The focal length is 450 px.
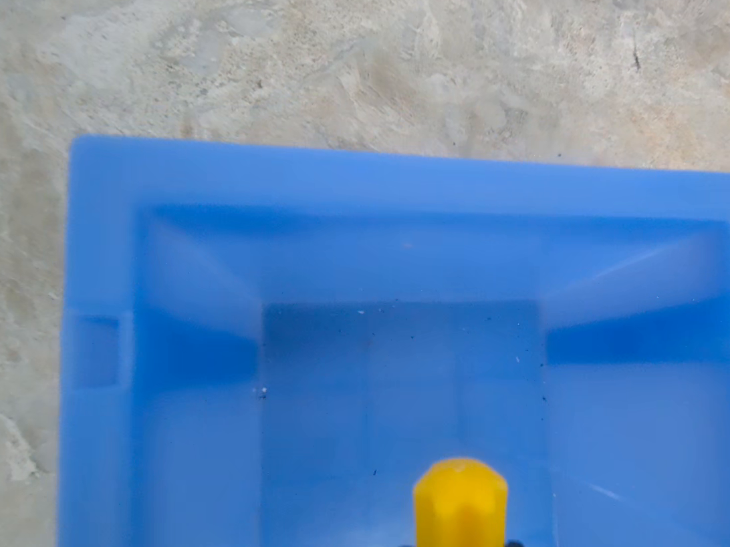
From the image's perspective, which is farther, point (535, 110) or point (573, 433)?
point (535, 110)

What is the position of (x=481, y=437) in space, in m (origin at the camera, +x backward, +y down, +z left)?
(-0.192, 0.069, -0.053)

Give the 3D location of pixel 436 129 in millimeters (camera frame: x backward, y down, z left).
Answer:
(-220, -64, -36)

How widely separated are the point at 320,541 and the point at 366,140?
0.17m

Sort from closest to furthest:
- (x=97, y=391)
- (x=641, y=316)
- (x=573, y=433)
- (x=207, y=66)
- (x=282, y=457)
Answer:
(x=97, y=391), (x=641, y=316), (x=573, y=433), (x=282, y=457), (x=207, y=66)

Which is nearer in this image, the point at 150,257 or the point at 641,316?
the point at 150,257

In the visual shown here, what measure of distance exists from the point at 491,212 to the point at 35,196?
0.621ft

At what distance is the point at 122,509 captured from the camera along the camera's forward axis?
0.09m

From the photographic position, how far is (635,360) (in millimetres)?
131

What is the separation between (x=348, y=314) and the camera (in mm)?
200

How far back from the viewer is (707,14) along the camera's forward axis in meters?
0.24

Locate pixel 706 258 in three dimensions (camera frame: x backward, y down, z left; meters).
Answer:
(-0.104, -0.004, -0.090)

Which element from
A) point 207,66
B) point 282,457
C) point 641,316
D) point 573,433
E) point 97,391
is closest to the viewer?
point 97,391

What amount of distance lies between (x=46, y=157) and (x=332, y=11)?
0.13 metres

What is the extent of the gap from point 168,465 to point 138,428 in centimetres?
1.7

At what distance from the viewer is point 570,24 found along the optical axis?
0.23 metres

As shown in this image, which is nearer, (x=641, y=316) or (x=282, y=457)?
(x=641, y=316)

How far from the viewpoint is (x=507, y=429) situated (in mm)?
193

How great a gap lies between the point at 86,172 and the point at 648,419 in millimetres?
152

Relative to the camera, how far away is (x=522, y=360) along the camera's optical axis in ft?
0.65

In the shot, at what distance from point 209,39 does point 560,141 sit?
0.17m

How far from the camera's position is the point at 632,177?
3.92 inches

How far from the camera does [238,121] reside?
217 mm
